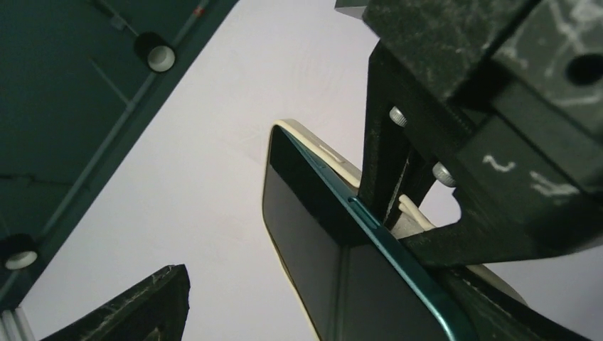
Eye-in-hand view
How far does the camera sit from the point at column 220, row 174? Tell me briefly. Estimated at 52.1 cm.
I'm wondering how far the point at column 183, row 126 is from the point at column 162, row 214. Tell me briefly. I get 16.6 cm.
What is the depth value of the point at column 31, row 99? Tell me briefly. Its depth is about 197.1 cm.
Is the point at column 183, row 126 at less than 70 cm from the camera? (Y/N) Y.
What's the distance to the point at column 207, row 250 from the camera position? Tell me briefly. 51.1 cm or so.
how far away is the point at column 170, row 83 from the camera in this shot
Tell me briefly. Depth: 205.5 cm.
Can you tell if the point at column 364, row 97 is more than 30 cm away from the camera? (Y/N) Y.
